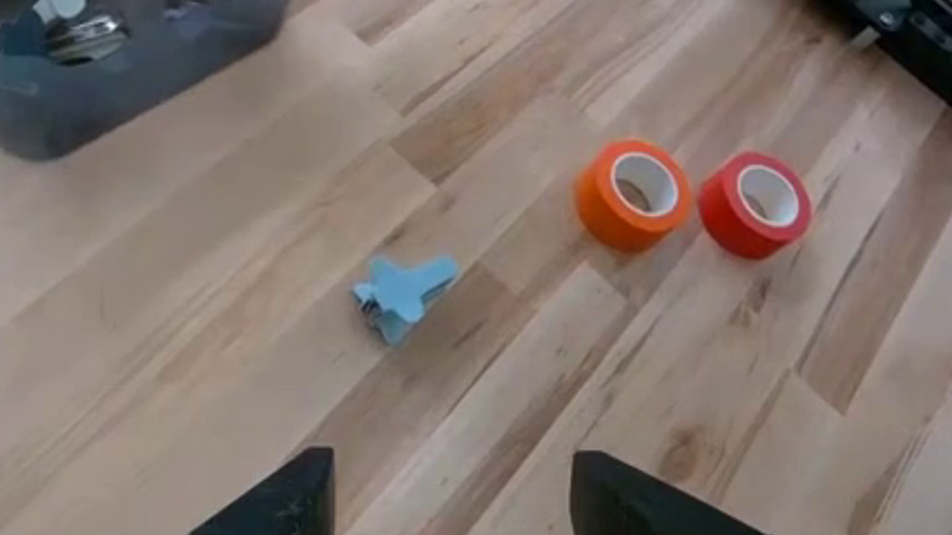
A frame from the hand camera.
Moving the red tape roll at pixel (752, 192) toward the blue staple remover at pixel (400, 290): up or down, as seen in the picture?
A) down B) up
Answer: A
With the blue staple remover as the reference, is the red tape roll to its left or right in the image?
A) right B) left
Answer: A
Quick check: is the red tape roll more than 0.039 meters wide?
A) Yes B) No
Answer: A
